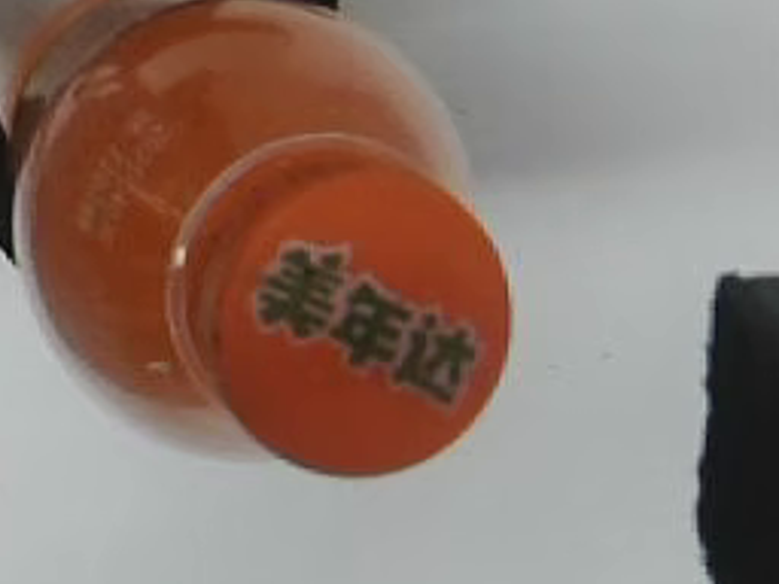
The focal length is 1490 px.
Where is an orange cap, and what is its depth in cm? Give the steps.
Pixel: (363, 308)
Endpoints: (315, 470), (414, 172)
Span in pixels = √((414 − 315)² + (470 − 172)²) = 314 px
Physical span ≈ 2.9 cm
Distance = focal length × physical span ÷ span in pixels = 1490 × 2.9 ÷ 314 = 13.8 cm
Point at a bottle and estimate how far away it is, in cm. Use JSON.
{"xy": [254, 250], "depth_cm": 13.8}
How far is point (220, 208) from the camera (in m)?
0.145
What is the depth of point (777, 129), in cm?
40.5
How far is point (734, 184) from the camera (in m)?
0.403
